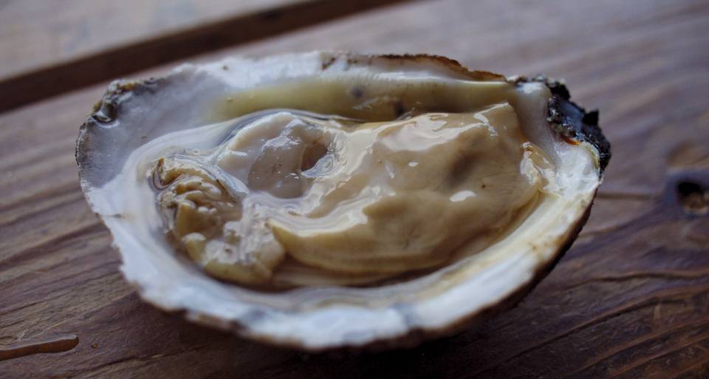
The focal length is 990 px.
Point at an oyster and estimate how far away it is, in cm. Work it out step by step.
Position in the image: (338, 193)
Opposite edges: (87, 193), (600, 182)
Apparent span = sqrt((600 - 87)^2 + (193 - 182)^2) = 513 px
Actual span: about 8.6 cm
Depth = focal length * actual span / apparent span = 990 * 8.6 / 513 = 16.6 cm
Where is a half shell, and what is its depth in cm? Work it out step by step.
Position in the image: (338, 304)
Opposite edges: (83, 189), (589, 207)
Apparent span = sqrt((589 - 83)^2 + (207 - 189)^2) = 506 px
Actual span: about 8.4 cm
Depth = focal length * actual span / apparent span = 990 * 8.4 / 506 = 16.4 cm
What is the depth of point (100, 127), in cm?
17.5
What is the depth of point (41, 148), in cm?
20.8
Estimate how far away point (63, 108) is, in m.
0.219
